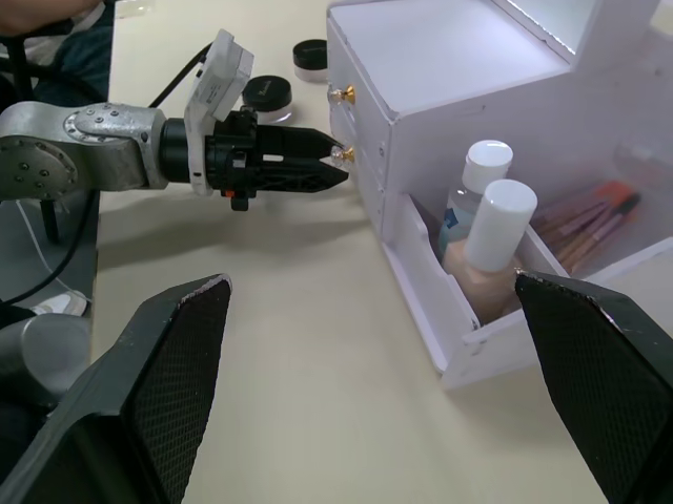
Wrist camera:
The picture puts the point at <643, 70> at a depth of 25.9 cm.
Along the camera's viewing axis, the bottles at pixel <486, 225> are 20.1 cm out.
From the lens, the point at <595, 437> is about 7.3 cm away.
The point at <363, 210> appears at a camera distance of 35.2 cm.
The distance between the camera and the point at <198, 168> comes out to 29.9 cm.
